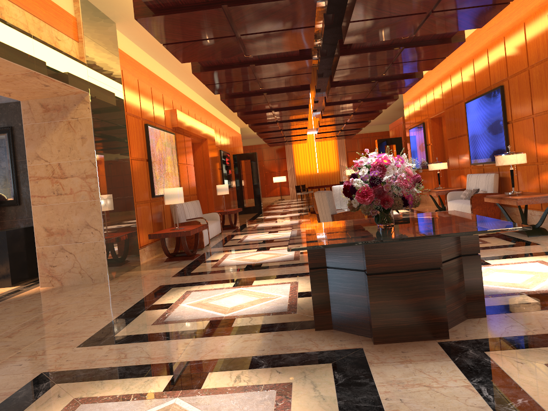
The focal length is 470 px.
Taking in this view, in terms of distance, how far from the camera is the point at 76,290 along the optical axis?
6.45 meters

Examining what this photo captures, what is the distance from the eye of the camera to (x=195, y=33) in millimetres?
6344

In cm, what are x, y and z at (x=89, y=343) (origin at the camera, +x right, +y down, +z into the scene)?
(-155, 132, 398)

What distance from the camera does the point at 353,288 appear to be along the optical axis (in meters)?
3.53

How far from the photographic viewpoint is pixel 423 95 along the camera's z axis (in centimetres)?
1466

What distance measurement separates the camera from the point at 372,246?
3290 mm

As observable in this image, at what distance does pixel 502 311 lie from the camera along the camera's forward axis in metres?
3.74

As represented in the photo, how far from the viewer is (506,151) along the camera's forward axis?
8.96 meters

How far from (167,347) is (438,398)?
2097 millimetres

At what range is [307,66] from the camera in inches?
349

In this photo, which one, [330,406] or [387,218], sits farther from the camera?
[387,218]

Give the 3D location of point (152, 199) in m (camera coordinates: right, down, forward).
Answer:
(-2.41, 0.26, 9.37)

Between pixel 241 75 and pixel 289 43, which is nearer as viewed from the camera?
pixel 289 43

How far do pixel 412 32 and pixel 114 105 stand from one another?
193 inches

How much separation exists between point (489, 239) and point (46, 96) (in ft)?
22.5

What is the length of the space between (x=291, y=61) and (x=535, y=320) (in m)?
6.08

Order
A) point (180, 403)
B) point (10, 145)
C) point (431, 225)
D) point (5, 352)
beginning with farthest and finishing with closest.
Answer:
point (10, 145) → point (5, 352) → point (431, 225) → point (180, 403)

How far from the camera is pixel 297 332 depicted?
373 cm

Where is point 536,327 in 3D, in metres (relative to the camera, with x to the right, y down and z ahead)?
(1.84, 0.99, 3.32)

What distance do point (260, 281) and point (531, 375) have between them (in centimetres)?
359

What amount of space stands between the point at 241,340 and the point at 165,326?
95 centimetres

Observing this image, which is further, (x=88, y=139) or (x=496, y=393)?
(x=88, y=139)

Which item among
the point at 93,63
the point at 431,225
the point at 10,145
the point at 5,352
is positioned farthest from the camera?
the point at 10,145
